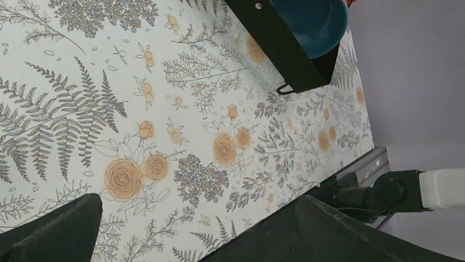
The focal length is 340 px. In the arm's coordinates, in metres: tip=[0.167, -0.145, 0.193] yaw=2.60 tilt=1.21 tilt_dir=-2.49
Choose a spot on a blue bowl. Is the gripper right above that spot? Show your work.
Blue bowl: at (311, 17)
Going straight down, the gripper lands at: (51, 209)
Gap right in the picture ≈ 0.286 m
Gap up in the picture ≈ 0.260 m
Picture right, in the arm's axes = (cos(yaw), sin(yaw)) = (cos(2.60), sin(2.60)) = (-0.857, 0.516)
Picture up, in the arm's axes = (-sin(yaw), cos(yaw)) = (-0.516, -0.857)
Move = gap right × picture right + gap up × picture up = 0.286 × (-0.857, 0.516) + 0.260 × (-0.516, -0.857) = (-0.379, -0.075) m
Target = tip + move = (0.167, -0.145) + (-0.379, -0.075) = (-0.212, -0.220) m
Length of the move = √((-0.379)² + (-0.075)²) = 0.386 m
Lined up (within 0.02 m)? 0.386 ≥ 0.02, so no
